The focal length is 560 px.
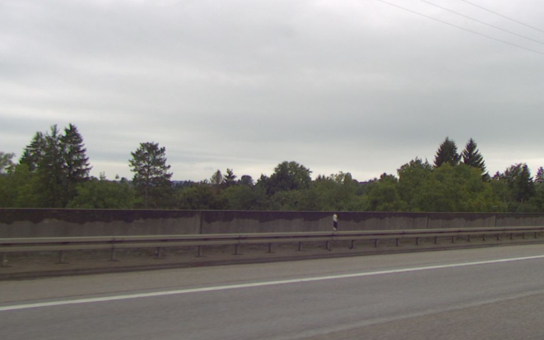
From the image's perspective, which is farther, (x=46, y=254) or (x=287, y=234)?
(x=287, y=234)

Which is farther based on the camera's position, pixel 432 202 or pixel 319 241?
pixel 432 202

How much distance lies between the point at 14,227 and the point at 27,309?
21.1 feet

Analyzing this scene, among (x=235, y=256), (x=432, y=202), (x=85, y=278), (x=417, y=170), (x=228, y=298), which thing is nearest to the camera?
(x=228, y=298)

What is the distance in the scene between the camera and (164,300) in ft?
29.2

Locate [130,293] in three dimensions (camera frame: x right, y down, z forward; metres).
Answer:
(-2.45, 2.06, 9.57)

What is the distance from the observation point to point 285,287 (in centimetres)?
1043

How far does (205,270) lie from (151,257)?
2.52m

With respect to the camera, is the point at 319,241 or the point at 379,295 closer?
the point at 379,295

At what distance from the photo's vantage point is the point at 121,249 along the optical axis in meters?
15.6

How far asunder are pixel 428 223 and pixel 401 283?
564 inches

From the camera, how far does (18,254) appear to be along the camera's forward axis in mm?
13900

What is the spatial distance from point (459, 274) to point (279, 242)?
7646 millimetres

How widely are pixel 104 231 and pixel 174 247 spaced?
224cm

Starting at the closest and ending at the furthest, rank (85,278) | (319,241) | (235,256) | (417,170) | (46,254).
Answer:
(85,278) < (46,254) < (235,256) < (319,241) < (417,170)

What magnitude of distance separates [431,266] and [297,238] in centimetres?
492

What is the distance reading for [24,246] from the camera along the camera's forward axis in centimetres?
1286

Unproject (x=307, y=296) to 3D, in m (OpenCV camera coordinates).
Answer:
(0.61, 2.07, 9.32)

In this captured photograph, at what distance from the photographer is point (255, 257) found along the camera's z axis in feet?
53.7

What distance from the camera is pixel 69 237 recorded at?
13.5 metres

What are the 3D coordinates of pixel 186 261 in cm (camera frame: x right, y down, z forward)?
(-231, 239, 1493)

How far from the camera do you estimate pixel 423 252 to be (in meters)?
19.4

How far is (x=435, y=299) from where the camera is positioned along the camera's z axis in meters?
9.26
